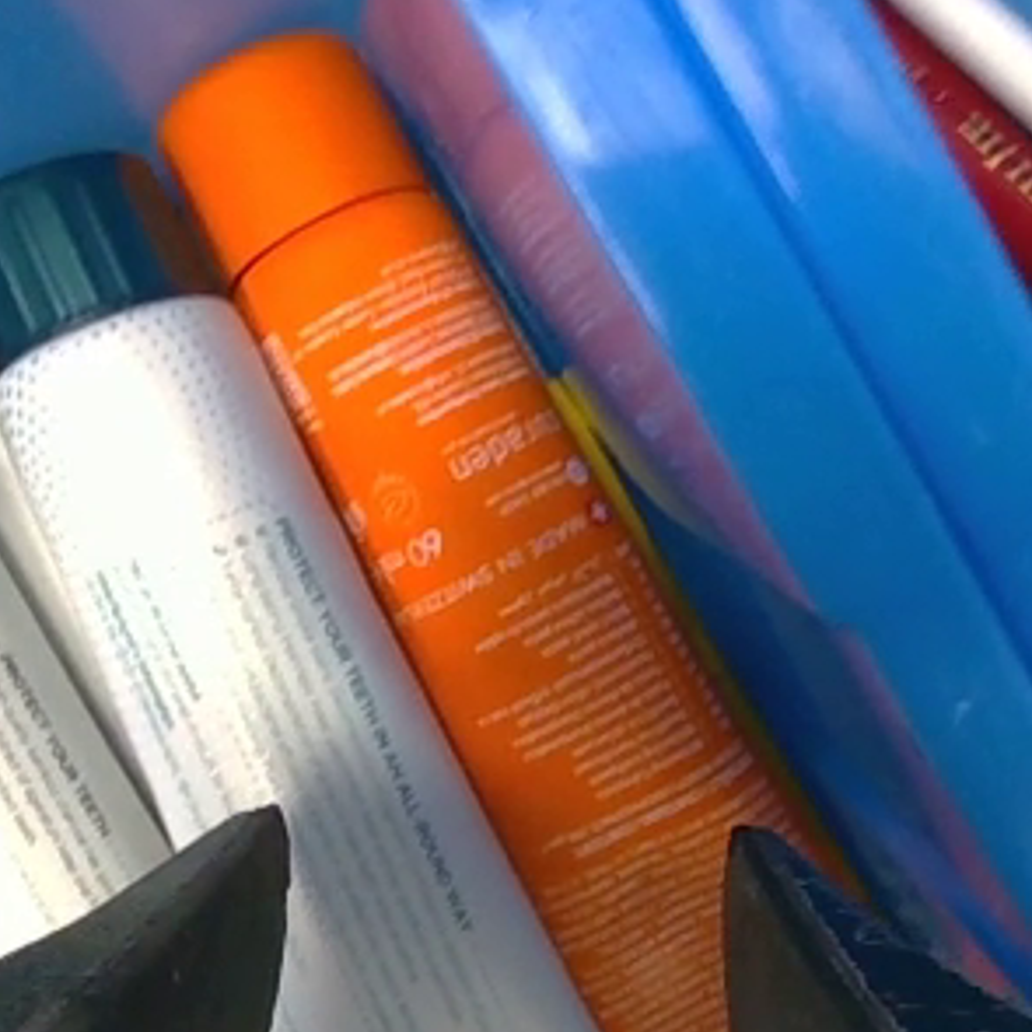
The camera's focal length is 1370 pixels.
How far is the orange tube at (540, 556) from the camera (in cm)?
17.2
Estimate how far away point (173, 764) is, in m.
0.164
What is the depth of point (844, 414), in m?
0.091
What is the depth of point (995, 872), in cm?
10.0
